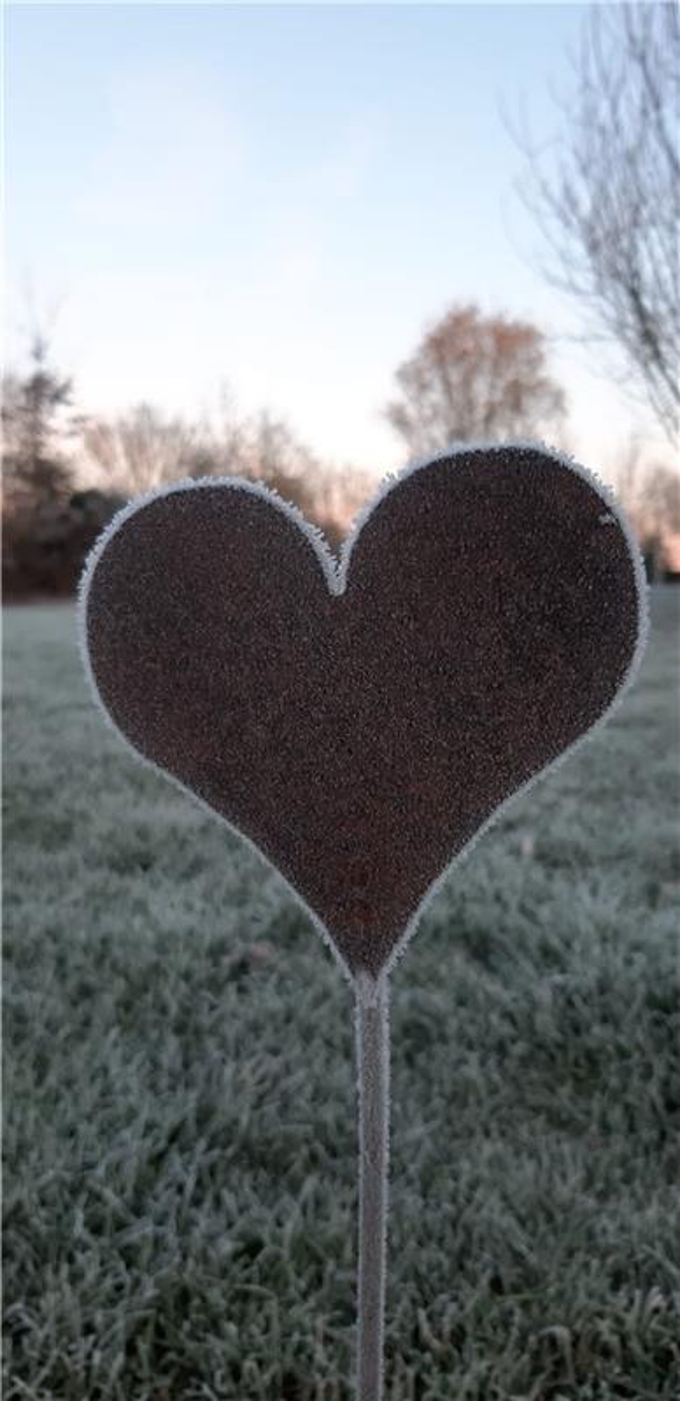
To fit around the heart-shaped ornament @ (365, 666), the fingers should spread 14.5 centimetres.
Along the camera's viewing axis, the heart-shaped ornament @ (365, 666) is 47.9 centimetres out.
